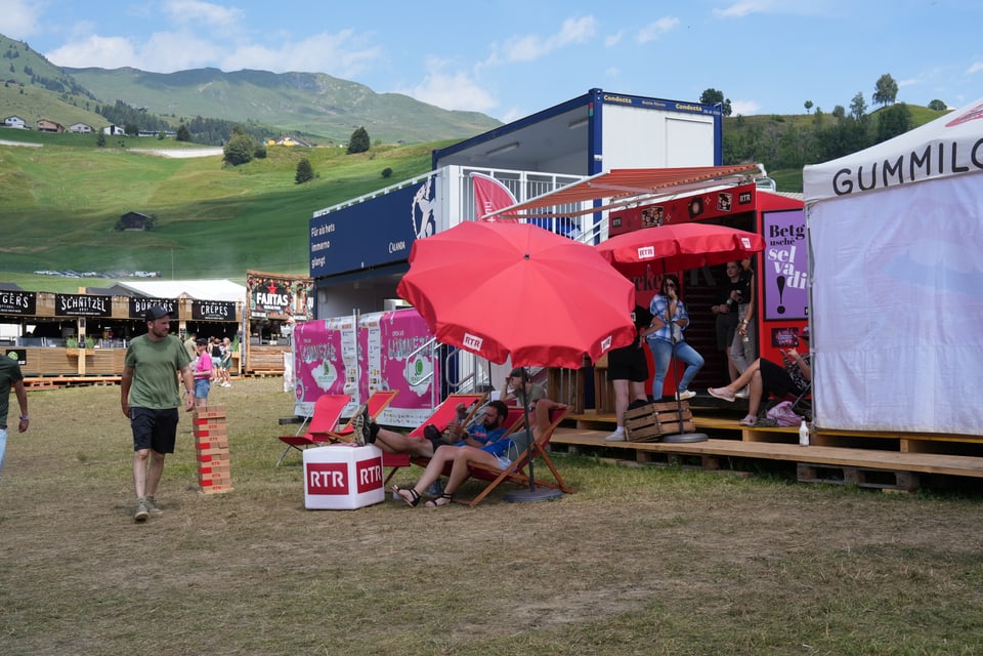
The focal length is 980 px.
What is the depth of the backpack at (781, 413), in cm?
903.1
